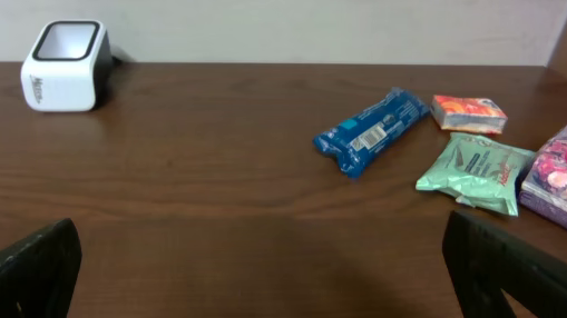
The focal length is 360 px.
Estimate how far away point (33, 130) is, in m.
0.43
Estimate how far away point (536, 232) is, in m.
0.31
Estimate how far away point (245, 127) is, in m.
0.45
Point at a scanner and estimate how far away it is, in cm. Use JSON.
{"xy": [65, 65], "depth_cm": 42.8}
